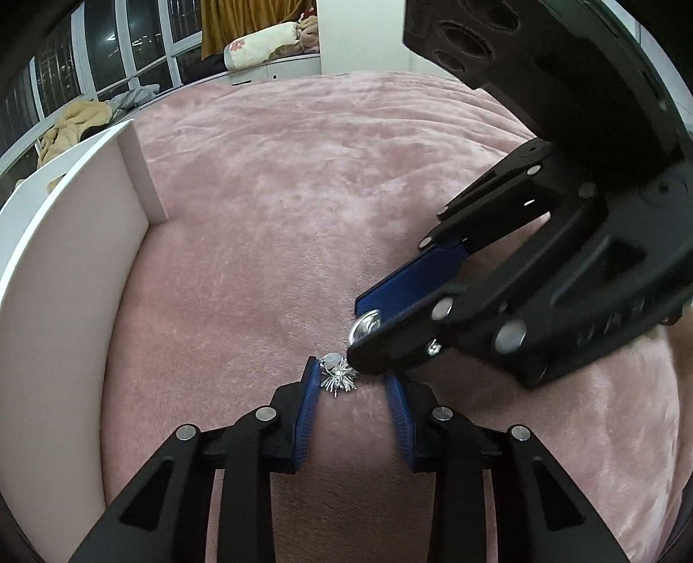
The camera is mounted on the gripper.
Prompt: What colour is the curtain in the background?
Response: Golden brown

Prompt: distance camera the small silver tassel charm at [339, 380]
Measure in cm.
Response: ~11.2 cm

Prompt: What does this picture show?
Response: Two black grippers with blue pads meet around a small shiny silver item above a pink plush cloth.

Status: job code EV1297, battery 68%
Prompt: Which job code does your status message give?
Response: EV1297

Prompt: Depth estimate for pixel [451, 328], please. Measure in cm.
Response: ~6.7 cm

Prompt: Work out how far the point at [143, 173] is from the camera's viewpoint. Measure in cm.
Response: ~14.1 cm

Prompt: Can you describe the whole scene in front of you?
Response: Your gripper's jaws are near a small silvery item, with another black gripper reaching in from the right. Below is a soft pink cloth, with a white panel standing along the left. Behind it are windows, a curtain and some piled fabrics.

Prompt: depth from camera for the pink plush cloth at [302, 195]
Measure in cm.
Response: ~18.1 cm

